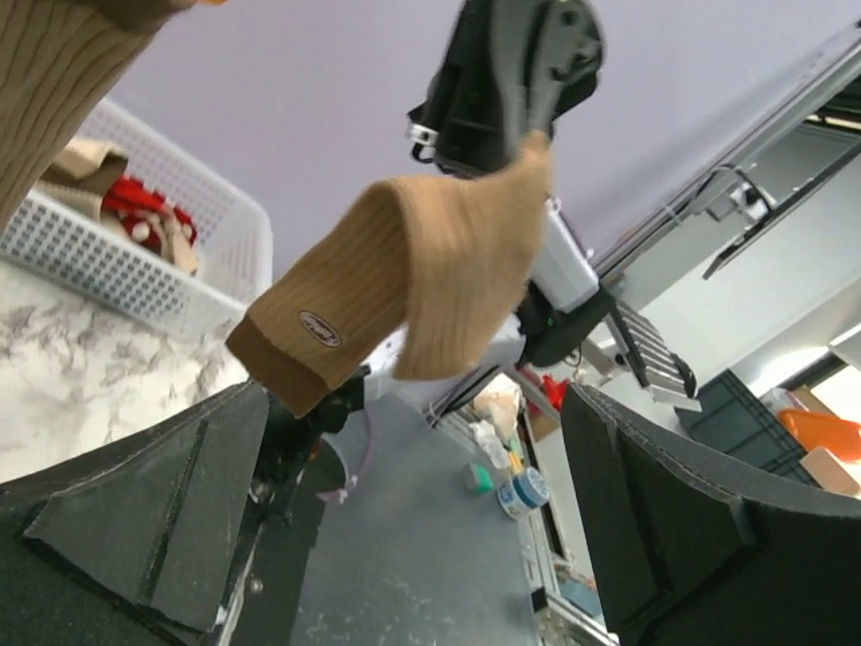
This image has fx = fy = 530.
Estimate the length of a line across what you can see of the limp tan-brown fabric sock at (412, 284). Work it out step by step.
Actual size ≈ 17.3 cm
Edges: (290, 408), (548, 149)
Size in pixels = √((548 - 290)² + (408 - 149)²) = 366 px
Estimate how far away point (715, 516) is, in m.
0.068
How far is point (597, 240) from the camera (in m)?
0.816
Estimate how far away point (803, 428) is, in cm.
229.0
